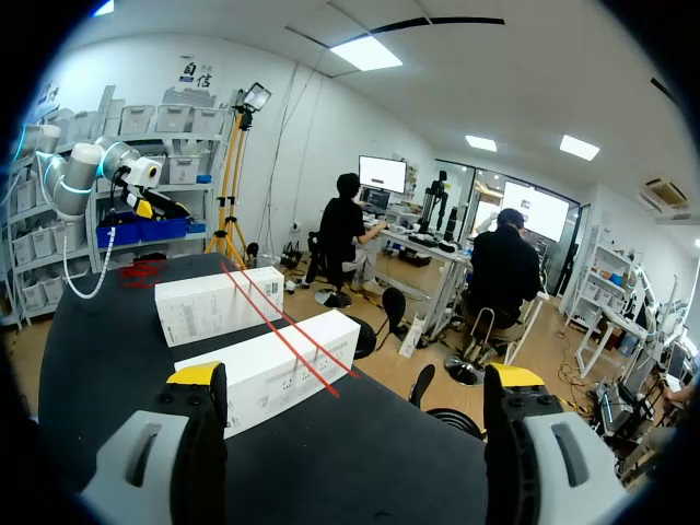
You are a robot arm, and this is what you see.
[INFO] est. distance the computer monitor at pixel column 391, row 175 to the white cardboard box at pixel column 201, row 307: 2362 mm.
